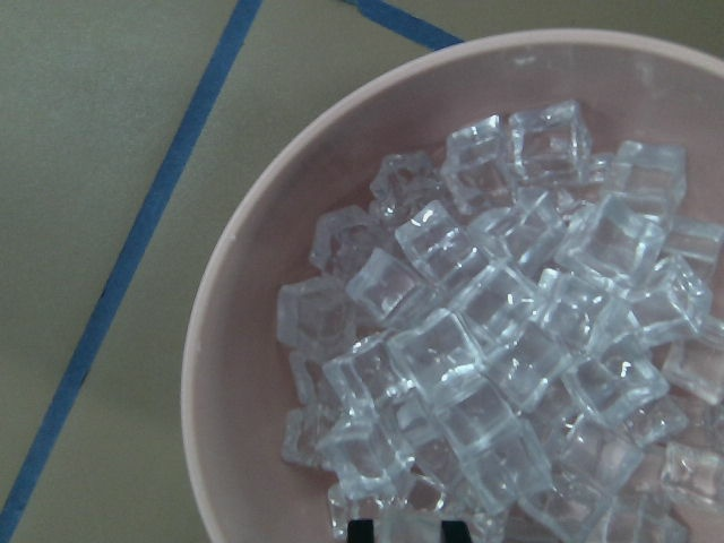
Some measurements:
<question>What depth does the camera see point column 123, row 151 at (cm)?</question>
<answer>Depth: 24cm.</answer>
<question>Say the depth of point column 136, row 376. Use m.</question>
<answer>The camera is 0.25m from point column 136, row 376.</answer>
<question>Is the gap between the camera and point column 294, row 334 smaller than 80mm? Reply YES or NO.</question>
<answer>NO</answer>
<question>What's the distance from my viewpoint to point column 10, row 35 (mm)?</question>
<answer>Somewhere near 239mm.</answer>
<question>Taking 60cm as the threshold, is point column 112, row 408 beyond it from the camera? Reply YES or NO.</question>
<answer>NO</answer>
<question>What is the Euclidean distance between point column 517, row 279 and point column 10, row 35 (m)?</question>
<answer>Best guess: 0.25m.</answer>
